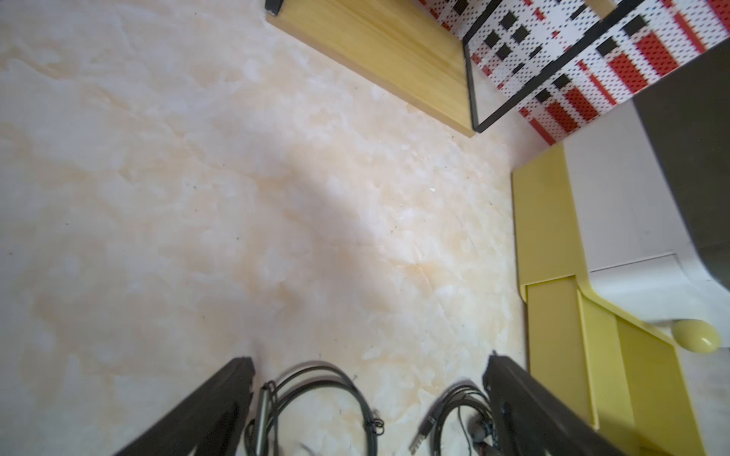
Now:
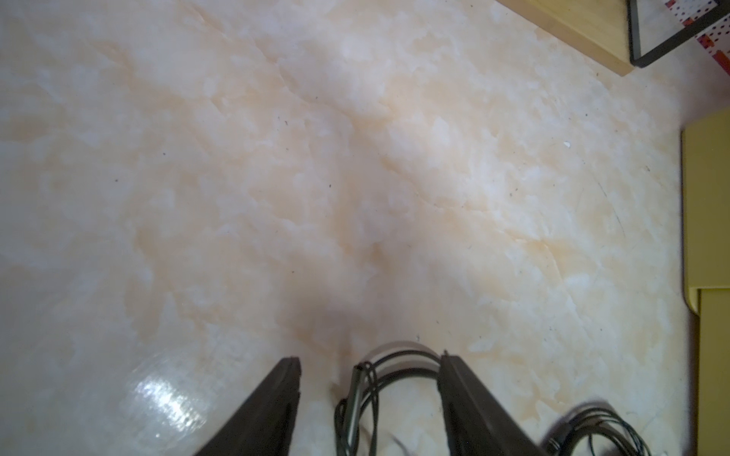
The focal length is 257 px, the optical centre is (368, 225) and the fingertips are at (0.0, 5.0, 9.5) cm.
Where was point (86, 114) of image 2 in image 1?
out of view
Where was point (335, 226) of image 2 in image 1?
[243, 272]
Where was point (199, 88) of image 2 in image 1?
[104, 161]
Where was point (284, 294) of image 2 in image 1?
[195, 337]
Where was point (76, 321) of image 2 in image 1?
out of view
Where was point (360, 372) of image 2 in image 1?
[265, 391]
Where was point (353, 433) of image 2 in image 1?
[261, 446]
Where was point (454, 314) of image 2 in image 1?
[349, 331]
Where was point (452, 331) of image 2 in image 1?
[348, 346]
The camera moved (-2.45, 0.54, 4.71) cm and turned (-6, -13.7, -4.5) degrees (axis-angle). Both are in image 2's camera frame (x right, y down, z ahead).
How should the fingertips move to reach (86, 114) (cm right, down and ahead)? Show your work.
In image 1: out of view, so can't triangulate
Depth: about 13.0 cm
Right of the camera: about -14.4 cm
Down from the camera: about -5.3 cm
From the fingertips = (right, down, depth) - fingertips = (-14.4, -5.3, 13.0) - (0.0, 5.0, 9.5) = (-14.4, -10.3, 3.5) cm
Is that point where the fingertips would close? no
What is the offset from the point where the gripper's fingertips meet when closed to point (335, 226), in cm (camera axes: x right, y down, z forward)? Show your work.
In image 1: (243, 272)
Lens distortion: small
Without the rotation = (243, 272) rotated by (6, 13.7, 4.5) degrees = (311, 235)
Disparity in x = 311 - 335 = -24 px
Pixels from centre = 311 - 368 = -57 px
Depth = (focal length * move right - pixels from centre * move ahead) / disparity = (257 * (-2.45) - (-57) * 4.71) / (-24) = (-629.65 - (-268.47)) / (-24) = -361.18 / (-24) = 15.0 cm
Right of the camera = (x - centre x) * depth / focal length = (335 - 368) * 15.0 / 257 = -1.9 cm
Down from the camera = (y - centre y) * depth / focal length = (226 - 225) * 15.0 / 257 = 0.1 cm
From the fingertips = (right, down, depth) - fingertips = (-1.9, 0.1, 15.0) - (0.0, 5.0, 9.5) = (-1.9, -4.9, 5.5) cm
Is that point where the fingertips would close? no
